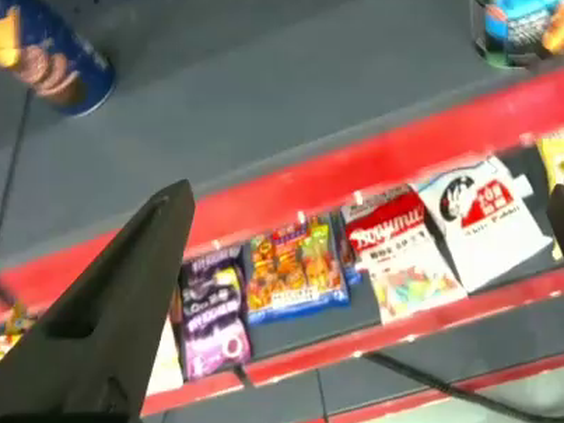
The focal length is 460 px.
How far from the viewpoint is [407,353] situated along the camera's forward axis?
999 mm

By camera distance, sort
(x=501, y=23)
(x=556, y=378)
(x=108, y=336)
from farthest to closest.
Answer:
(x=556, y=378), (x=501, y=23), (x=108, y=336)

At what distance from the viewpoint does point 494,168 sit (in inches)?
25.58

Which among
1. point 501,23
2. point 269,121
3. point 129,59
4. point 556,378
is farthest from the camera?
point 556,378

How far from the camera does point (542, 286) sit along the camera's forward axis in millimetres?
610

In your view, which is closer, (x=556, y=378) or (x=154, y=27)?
(x=154, y=27)

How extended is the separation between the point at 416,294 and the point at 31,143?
49.8 cm

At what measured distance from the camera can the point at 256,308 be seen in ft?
2.360

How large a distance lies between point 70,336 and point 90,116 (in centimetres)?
40.0

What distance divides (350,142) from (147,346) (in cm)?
23.2

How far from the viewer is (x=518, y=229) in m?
0.618

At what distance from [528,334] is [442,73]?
2.703 ft

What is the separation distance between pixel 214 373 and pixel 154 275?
2.206ft

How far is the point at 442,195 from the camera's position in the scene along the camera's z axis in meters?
0.662

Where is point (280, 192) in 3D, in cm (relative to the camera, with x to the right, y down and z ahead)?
(0.0, -1.3, 32.8)

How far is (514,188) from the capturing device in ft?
2.082

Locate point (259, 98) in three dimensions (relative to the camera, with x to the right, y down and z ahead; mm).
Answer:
(-16, -87, 366)

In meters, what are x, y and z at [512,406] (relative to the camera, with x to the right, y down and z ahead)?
(0.503, 0.427, 0.944)

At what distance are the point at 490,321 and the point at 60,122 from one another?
89.1cm

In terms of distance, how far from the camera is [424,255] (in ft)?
2.134

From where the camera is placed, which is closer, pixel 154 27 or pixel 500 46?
pixel 500 46

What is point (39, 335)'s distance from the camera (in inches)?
3.30

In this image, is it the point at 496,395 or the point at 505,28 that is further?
the point at 496,395
